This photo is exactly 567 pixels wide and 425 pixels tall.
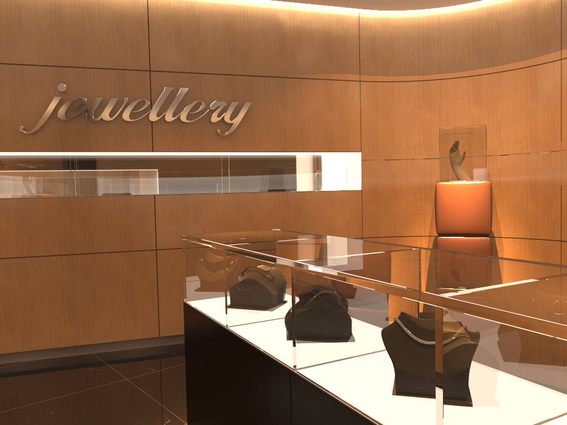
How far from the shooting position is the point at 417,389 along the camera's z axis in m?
1.13

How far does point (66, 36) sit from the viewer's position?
432 cm

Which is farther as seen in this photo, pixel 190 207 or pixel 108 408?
pixel 190 207

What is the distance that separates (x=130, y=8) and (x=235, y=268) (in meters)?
3.40

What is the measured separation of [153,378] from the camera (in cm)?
389

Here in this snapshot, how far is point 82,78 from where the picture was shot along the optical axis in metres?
4.37

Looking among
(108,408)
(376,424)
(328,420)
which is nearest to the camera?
(376,424)

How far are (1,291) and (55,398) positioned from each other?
124cm

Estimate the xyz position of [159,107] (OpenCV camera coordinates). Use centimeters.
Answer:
(-114, -97, 453)

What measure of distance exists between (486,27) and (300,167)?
92.9 inches

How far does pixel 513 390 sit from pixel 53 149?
4294 millimetres

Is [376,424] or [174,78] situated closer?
[376,424]

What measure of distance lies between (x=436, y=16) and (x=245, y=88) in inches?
86.0

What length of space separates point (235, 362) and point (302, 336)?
0.62 meters

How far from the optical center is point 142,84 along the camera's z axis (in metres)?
4.53

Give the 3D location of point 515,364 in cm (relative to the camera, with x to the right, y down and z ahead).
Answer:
(43, 28, 90)

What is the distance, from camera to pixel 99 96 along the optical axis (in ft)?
14.5

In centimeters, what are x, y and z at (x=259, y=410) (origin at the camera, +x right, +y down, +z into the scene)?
(-9, 77, 190)

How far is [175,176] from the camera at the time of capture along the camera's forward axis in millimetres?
4650

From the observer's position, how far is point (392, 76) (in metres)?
5.25

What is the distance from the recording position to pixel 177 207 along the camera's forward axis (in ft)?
15.3

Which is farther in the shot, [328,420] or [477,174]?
[477,174]

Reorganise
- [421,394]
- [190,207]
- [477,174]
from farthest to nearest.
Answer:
[190,207] > [477,174] > [421,394]
